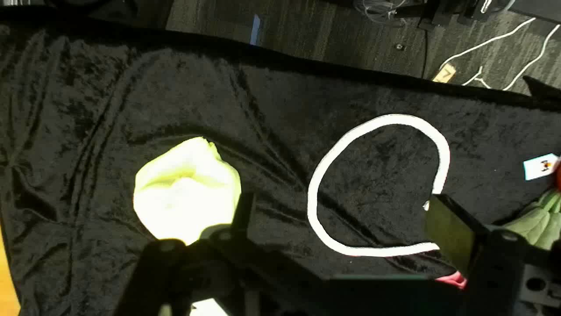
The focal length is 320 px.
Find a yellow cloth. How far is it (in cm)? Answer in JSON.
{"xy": [187, 187], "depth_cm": 42.1}
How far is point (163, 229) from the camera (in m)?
0.463
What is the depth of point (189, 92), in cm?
43.4
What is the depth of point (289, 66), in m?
0.434
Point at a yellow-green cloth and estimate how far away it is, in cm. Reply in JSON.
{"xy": [538, 225], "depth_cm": 50.8}
